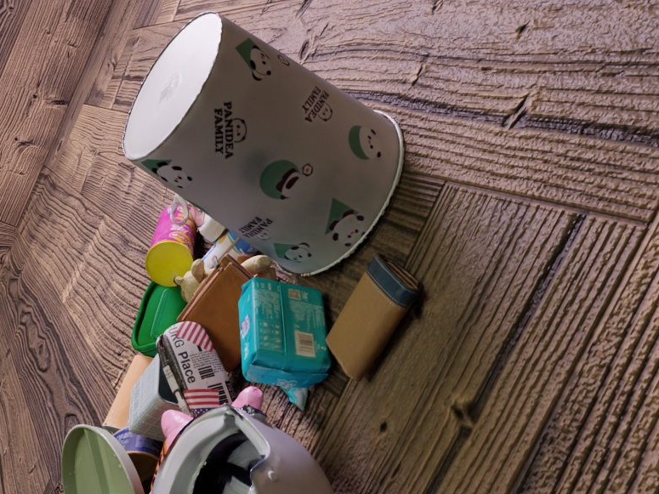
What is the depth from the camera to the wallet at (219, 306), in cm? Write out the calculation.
Edges: (234, 259), (178, 321)
Actual size across the line of sight ≈ 10.9 cm
Size in pixels = √((234 − 178)² + (321 − 259)²) = 84 px
Focal length ≈ 780 px
Depth = focal length × actual size / size in pixels = 780 × 10.9 / 84 = 101.2 cm
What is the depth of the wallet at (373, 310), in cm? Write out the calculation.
Edges: (403, 268), (339, 365)
Actual size across the line of sight ≈ 12.0 cm
Size in pixels = √((403 − 339)² + (365 − 268)²) = 116 px
Depth = focal length × actual size / size in pixels = 780 × 12.0 / 116 = 80.7 cm
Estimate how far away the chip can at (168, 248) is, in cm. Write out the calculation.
Edges: (188, 203), (161, 285)
Actual size across the line of sight ≈ 13.6 cm
Size in pixels = √((188 − 161)² + (285 − 203)²) = 86 px
Depth = focal length × actual size / size in pixels = 780 × 13.6 / 86 = 123.3 cm
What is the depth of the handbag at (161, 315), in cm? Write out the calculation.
Edges: (175, 286), (139, 352)
Actual size across the line of sight ≈ 11.8 cm
Size in pixels = √((175 − 139)² + (352 − 286)²) = 75 px
Depth = focal length × actual size / size in pixels = 780 × 11.8 / 75 = 122.7 cm
